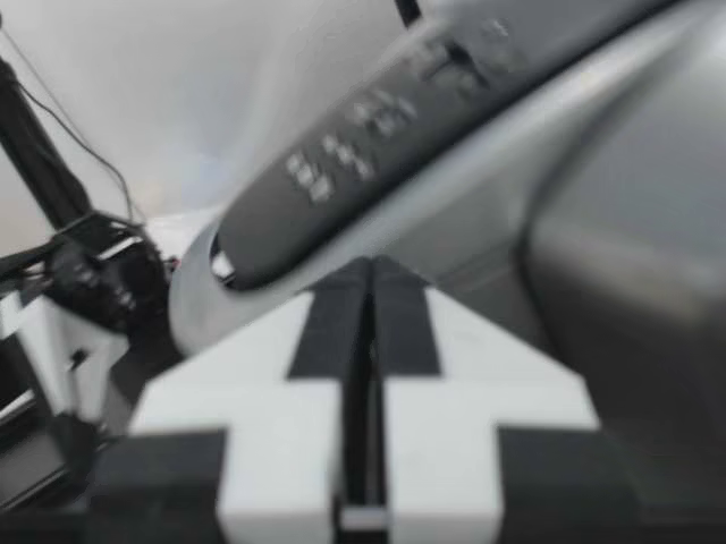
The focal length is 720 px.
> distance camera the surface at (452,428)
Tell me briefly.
Looking through the camera, the surface at (452,428) is about 6.3 cm away.
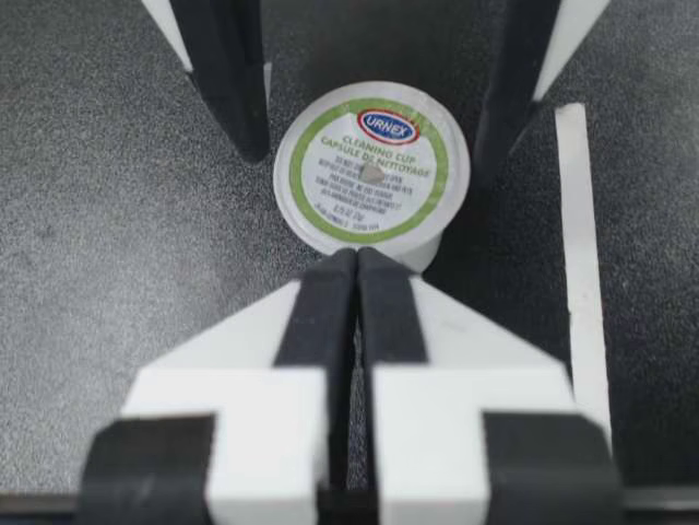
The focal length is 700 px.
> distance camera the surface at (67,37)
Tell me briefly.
Looking through the camera, the surface at (67,37) is about 24.9 cm away.
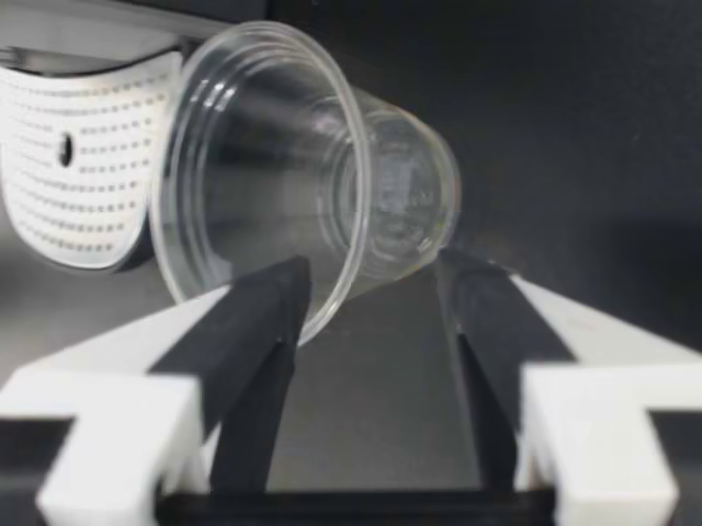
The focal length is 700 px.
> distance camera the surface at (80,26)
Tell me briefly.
Looking through the camera, the surface at (80,26) is about 25.0 cm away.
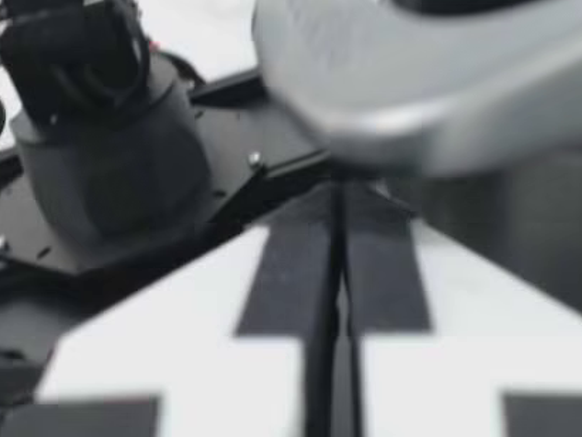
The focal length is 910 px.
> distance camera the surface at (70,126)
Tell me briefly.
Looking through the camera, the surface at (70,126) is about 59.2 cm away.
